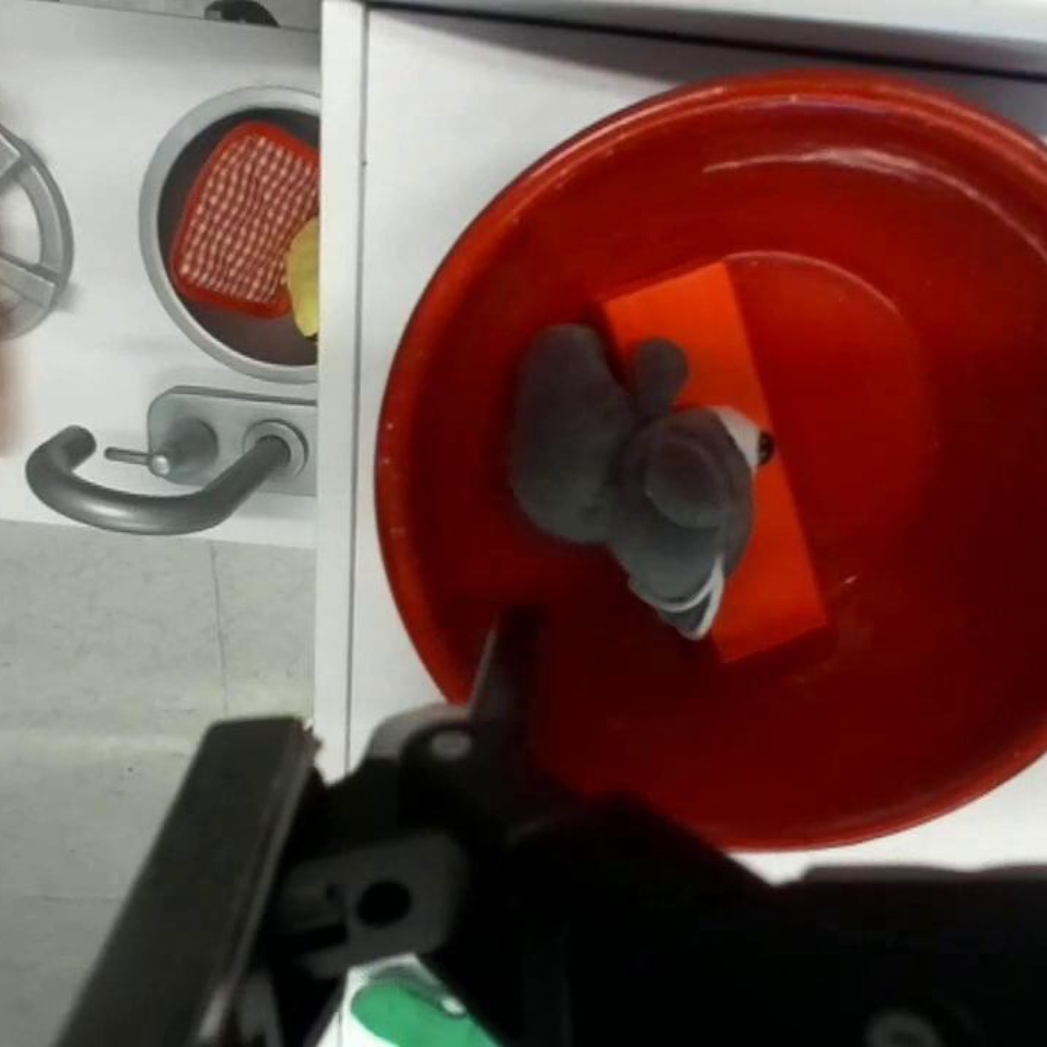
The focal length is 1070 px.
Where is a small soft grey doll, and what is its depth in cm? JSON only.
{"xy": [630, 467], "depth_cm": 21.2}
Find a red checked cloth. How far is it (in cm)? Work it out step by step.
Position in the image: (249, 208)
Opposite edges: (221, 305), (274, 125)
Size in pixels = √((274 - 221)² + (305 - 125)²) = 188 px
Physical size ≈ 10.7 cm
Depth = focal length · physical size / size in pixels = 1070 · 10.7 / 188 = 60.9 cm
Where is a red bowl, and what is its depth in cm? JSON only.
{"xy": [960, 322], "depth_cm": 23.6}
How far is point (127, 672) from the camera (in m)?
1.197
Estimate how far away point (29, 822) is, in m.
1.265
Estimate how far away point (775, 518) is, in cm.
24.6
